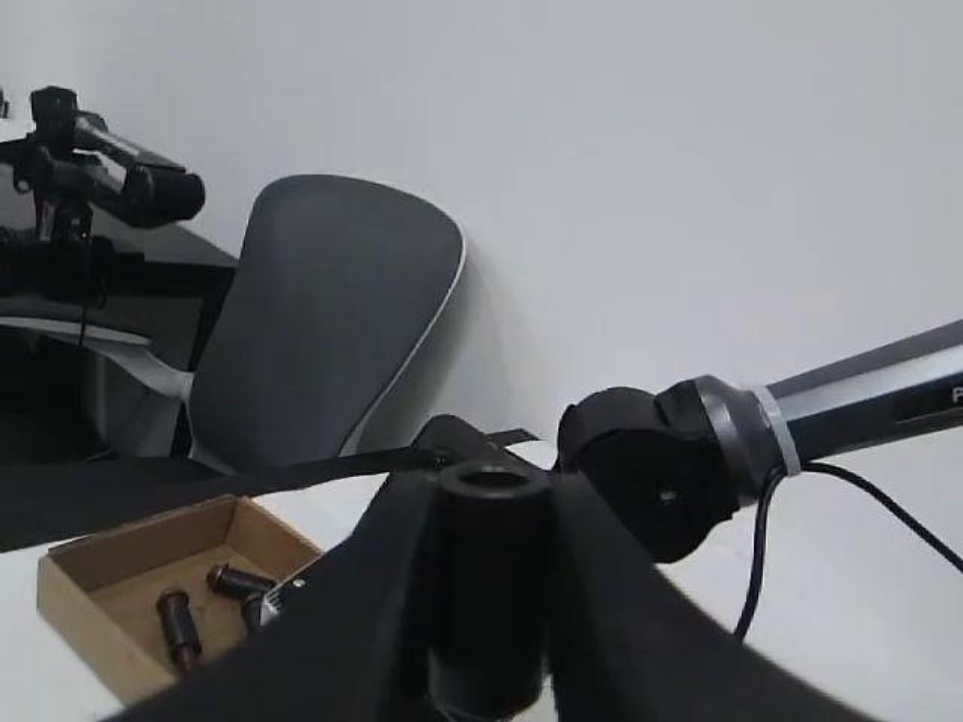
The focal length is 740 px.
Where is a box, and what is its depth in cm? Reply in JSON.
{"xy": [92, 578], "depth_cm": 48.4}
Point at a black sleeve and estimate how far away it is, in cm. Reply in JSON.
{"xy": [483, 549], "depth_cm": 10.7}
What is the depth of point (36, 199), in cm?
123.1
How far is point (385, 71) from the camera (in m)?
1.13
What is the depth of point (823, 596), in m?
0.73
